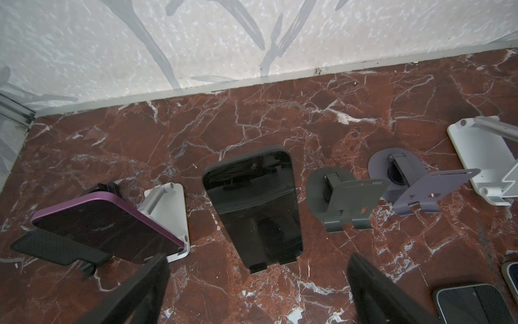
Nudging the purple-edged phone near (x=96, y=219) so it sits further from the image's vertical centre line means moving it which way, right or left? left
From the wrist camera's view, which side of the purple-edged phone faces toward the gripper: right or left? right
